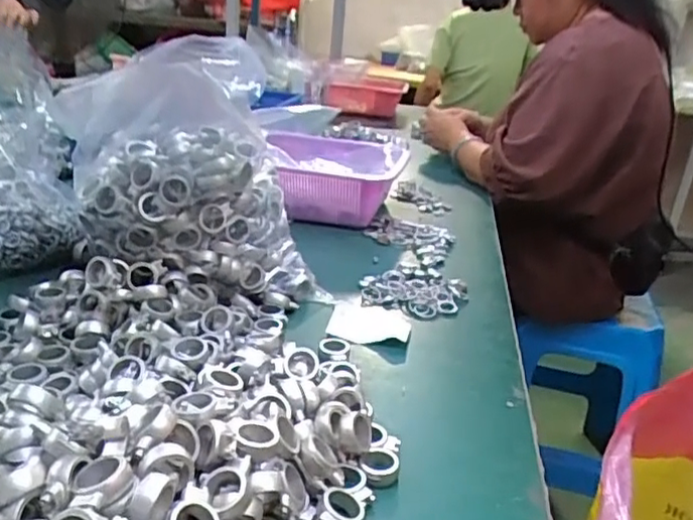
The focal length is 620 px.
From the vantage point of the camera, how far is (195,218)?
54.4 centimetres

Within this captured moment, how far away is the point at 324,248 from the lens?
77.3cm

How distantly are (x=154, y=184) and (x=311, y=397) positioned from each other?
0.231 metres

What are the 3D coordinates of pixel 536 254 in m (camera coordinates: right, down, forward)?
(0.314, -0.009, 1.030)

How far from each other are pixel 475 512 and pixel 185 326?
10.40 inches

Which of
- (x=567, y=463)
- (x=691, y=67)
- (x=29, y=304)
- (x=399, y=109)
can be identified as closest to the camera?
(x=29, y=304)

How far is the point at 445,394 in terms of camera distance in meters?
0.485

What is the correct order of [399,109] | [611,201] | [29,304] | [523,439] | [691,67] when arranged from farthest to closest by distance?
1. [691,67]
2. [399,109]
3. [611,201]
4. [29,304]
5. [523,439]

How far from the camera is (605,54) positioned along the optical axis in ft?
2.785

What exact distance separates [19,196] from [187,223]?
0.724ft

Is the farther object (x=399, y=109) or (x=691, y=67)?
(x=691, y=67)

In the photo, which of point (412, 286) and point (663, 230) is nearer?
point (412, 286)

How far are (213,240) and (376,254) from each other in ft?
0.798

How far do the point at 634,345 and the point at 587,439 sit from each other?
575 millimetres

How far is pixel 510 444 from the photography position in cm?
43.1

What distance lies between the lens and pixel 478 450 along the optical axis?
42.1 cm

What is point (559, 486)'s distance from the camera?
48.26 inches

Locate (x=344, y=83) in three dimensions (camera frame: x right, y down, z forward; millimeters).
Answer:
(-4, -432, 1520)

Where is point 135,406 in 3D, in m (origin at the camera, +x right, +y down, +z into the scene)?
(-0.115, 0.080, 0.341)

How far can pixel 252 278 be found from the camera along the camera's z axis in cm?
59.1

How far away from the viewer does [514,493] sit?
386 millimetres

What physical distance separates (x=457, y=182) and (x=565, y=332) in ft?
1.208

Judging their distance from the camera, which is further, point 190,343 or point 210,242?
point 210,242
